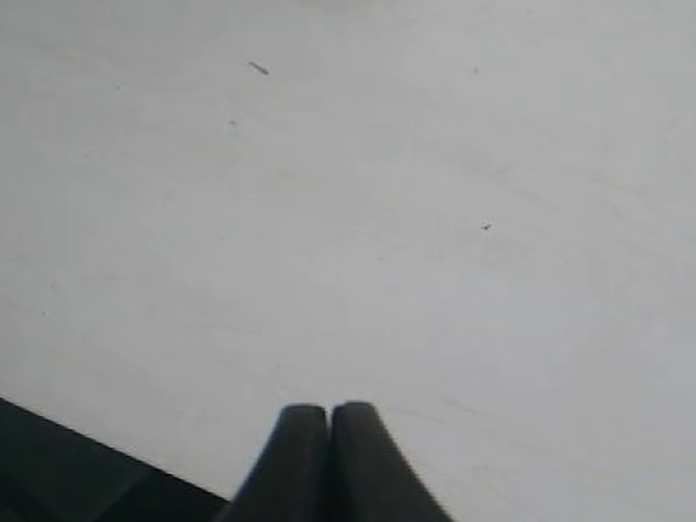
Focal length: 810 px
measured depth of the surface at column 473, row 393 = 0.383 meters
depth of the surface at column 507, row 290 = 0.384 meters
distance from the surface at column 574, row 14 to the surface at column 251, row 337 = 0.224 meters
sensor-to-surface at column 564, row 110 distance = 0.388 meters
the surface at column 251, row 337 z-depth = 0.418 meters
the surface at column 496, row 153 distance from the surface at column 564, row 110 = 0.037 meters
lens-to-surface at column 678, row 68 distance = 0.376 meters
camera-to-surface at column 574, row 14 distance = 0.392 meters
